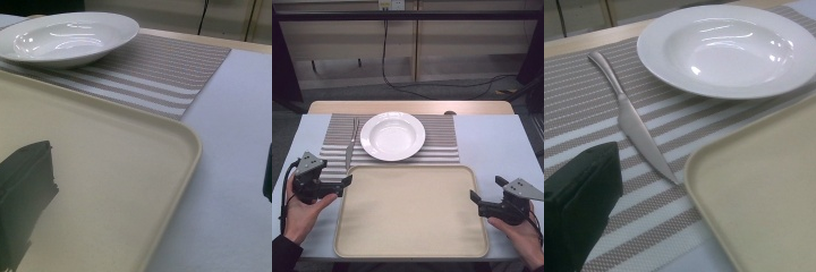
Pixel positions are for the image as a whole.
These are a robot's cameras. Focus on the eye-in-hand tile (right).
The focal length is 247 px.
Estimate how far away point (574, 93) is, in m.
0.270
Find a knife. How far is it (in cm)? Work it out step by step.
Pixel: (631, 119)
Endpoints: (620, 126), (639, 115)
Size in the image = sqrt((639 - 620)^2 + (126 - 115)^2) = 22 px
Physical size ≈ 2.1 cm
Distance = focal length * physical size / size in the image = 247 * 2.1 / 22 = 23.6 cm
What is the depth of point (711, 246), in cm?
16.6
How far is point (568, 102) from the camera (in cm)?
26.0
